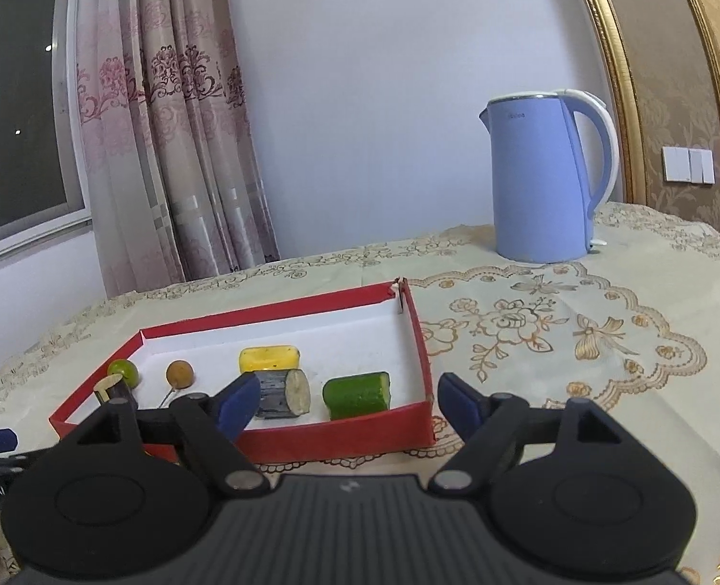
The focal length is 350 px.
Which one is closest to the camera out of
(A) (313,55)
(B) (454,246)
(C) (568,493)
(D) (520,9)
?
(C) (568,493)

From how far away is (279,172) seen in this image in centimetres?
129.7

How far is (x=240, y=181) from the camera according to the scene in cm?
113.4

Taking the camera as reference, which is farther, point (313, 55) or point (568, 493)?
point (313, 55)

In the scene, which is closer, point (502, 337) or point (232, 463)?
point (232, 463)

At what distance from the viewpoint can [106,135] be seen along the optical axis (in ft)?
2.39

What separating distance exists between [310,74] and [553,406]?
1269 mm

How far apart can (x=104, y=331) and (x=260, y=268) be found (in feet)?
1.03

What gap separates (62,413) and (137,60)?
103.2 centimetres

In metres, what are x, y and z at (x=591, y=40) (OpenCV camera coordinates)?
(0.650, -0.692, 0.638)

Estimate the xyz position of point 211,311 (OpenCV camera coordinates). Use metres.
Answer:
(-0.216, 0.028, 0.486)

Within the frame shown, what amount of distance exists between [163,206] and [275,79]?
666 millimetres

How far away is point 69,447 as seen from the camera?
0.05 metres

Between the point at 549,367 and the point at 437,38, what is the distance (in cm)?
104.4

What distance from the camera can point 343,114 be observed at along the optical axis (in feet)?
3.63

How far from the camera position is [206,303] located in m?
0.52

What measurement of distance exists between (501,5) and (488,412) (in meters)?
1.15

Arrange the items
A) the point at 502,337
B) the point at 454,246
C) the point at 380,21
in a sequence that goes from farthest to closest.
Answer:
1. the point at 380,21
2. the point at 454,246
3. the point at 502,337

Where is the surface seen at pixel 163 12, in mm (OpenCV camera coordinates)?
(-609, -885, 725)

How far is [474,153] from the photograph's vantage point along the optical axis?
3.216 ft

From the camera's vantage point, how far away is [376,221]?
1.21 metres

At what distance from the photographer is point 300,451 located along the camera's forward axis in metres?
0.19

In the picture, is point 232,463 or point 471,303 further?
point 471,303
